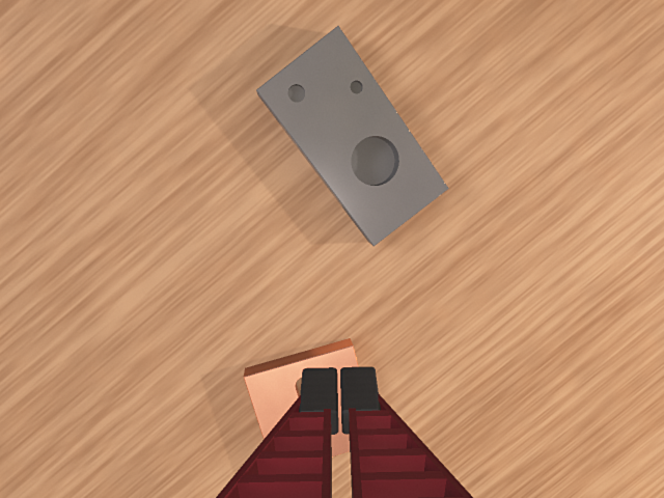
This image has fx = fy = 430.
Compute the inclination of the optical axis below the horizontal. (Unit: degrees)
78 deg
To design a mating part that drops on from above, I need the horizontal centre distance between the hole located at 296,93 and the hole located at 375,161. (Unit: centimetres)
6 centimetres
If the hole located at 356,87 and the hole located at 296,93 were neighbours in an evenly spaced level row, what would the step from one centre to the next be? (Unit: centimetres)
3 centimetres
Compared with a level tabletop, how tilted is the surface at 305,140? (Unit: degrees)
0 deg
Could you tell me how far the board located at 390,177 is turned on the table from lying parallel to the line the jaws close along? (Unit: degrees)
54 deg
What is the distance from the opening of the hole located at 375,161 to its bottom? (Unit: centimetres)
1 centimetre
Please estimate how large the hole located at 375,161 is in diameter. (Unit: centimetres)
3 centimetres
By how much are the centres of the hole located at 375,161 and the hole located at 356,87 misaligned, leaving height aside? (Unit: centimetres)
4 centimetres
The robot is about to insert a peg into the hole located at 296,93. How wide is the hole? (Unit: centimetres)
1 centimetre
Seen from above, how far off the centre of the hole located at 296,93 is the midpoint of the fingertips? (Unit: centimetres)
10 centimetres
